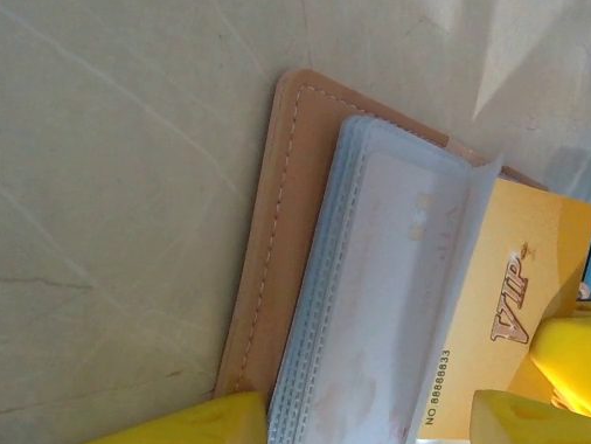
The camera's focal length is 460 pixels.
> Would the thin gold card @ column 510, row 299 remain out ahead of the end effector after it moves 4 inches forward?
No
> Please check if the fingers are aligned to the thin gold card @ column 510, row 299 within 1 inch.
No
